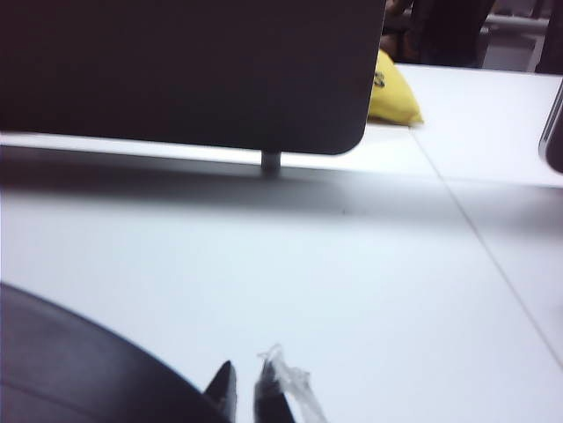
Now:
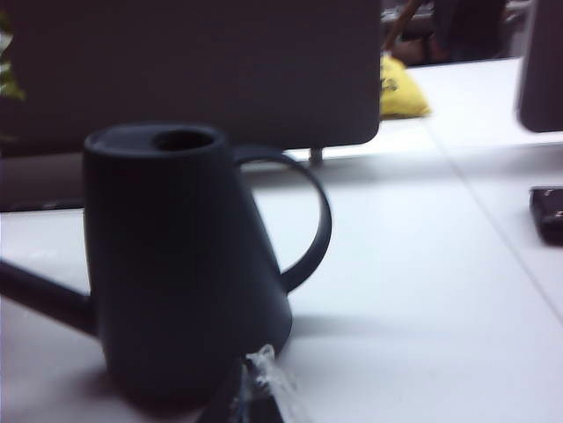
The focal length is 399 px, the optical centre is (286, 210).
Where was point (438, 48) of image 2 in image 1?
[411, 46]
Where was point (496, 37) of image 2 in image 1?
[474, 47]
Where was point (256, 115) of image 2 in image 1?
[191, 93]
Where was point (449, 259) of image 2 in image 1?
[471, 394]
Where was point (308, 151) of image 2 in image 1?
[259, 153]
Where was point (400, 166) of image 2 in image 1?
[385, 195]
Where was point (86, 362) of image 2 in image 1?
out of view
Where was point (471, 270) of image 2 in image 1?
out of view
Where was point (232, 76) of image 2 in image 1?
[159, 28]
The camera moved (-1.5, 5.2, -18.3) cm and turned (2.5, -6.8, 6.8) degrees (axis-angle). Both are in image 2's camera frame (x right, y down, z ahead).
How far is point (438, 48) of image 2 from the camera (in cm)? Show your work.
Same point in image 1: (411, 46)
Lens distortion: small
Without the rotation = (411, 46) rotated by (-2.5, 6.8, -6.8) degrees = (442, 43)
Shift in y = 43 - 48 = -5 px, too small to triangulate
Depth by eye ≈ 295.3 cm
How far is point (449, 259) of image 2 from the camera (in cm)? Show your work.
Same point in image 1: (471, 394)
Lens distortion: small
Without the rotation = (471, 394) rotated by (-2.5, 6.8, -6.8) degrees = (561, 401)
Shift in y = 401 - 259 = 142 px
Pixels from centre = 401 - 210 = 191 px
Depth = (focal length * move down - pixels from centre * move ahead) / shift = (399 * 5.2 - 191 * (-18.3)) / 142 = (2074.8 - (-3495.3)) / 142 = 5570.1 / 142 = 39.2 cm
